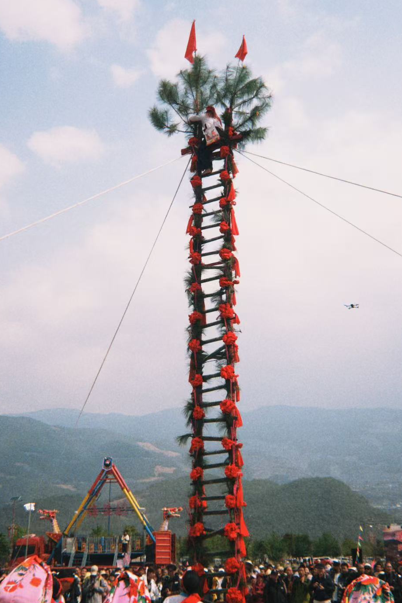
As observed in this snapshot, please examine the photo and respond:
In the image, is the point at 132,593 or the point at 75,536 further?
the point at 75,536

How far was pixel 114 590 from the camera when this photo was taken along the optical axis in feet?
14.3

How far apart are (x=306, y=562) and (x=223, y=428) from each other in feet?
67.6

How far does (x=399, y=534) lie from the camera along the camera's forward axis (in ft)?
259

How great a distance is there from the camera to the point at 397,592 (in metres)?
16.1

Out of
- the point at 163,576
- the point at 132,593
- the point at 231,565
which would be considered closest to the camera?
the point at 132,593

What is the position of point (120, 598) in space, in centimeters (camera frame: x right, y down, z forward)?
(-57, 211, 419)

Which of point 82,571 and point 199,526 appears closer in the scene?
point 199,526

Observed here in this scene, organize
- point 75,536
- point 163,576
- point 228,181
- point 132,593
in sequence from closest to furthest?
point 132,593 < point 228,181 < point 163,576 < point 75,536

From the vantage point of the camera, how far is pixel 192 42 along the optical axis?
16.5m

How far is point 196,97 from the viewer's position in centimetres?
1654

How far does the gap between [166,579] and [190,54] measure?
56.1ft

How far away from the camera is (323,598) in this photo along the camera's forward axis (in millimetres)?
14882

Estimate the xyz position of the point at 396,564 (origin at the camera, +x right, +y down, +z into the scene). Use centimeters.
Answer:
(839, 1129, 2544)

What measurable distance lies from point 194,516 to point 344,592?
9628 mm

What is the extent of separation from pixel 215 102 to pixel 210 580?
12406 mm

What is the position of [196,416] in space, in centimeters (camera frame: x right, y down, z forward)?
(-10, 271, 1383)

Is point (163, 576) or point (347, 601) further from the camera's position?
point (163, 576)

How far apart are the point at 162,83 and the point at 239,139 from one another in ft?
9.89

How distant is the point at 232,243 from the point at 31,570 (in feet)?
38.4

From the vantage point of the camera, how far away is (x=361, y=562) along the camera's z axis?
17431 mm

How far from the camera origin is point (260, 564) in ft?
127

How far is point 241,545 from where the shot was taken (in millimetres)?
13089
